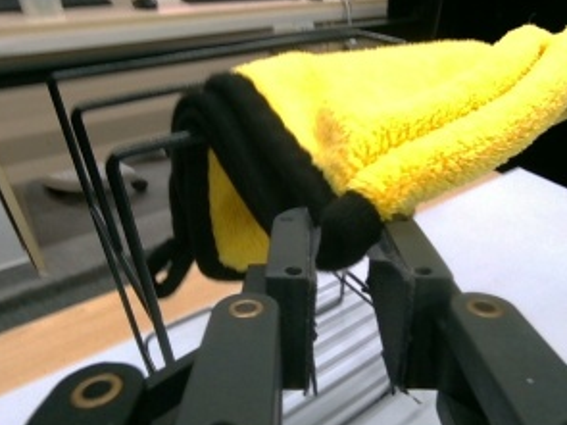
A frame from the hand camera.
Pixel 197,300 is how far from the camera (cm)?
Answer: roughly 44.8 cm
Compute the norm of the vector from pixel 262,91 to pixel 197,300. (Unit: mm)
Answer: roughly 359 mm
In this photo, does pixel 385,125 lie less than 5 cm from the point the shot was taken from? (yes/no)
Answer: no
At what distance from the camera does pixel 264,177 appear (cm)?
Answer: roughly 11.3 cm
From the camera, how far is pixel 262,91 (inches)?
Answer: roughly 4.9 in
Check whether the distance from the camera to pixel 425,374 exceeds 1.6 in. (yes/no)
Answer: yes
